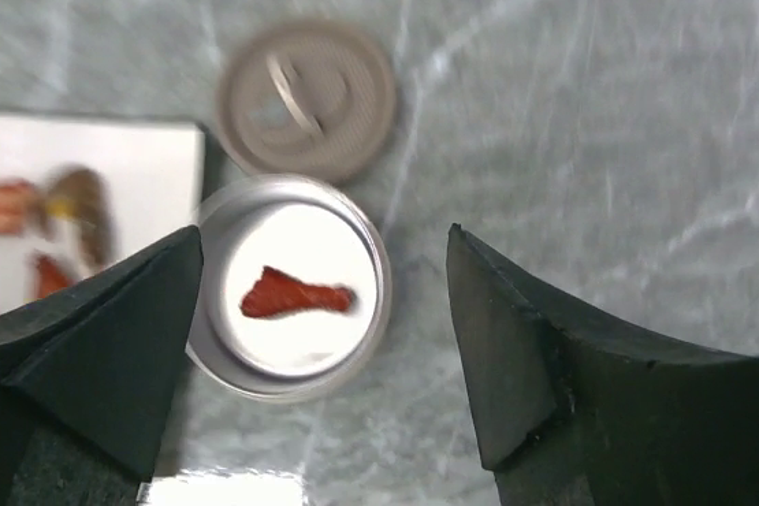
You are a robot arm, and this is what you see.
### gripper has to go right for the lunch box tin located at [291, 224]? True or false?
false

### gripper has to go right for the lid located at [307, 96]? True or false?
false

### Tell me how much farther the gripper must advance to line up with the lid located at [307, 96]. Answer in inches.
Projected onto the approach axis, the distance from the fingertips to the lid located at [307, 96] comes to 6.8 in.

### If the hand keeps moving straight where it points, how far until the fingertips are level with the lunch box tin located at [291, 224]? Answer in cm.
The approach-axis offset between the TCP and the lunch box tin located at [291, 224] is 10.0 cm.

